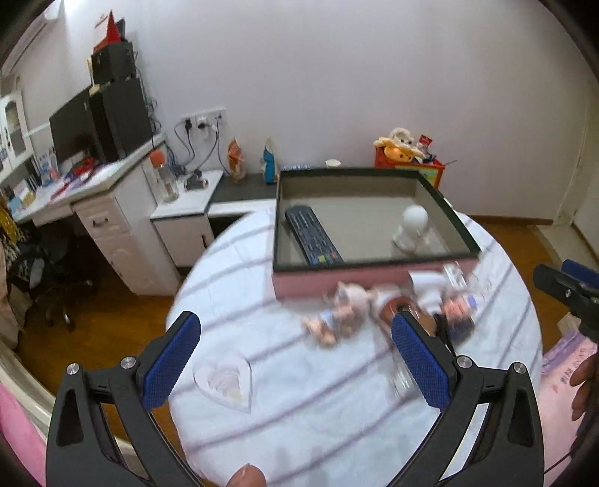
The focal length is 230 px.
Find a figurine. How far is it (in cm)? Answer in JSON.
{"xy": [333, 323], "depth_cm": 22.5}
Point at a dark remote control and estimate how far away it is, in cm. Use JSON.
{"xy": [319, 251], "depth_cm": 31.2}
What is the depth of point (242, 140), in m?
1.098
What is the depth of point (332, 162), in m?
1.091
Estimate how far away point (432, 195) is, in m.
0.359
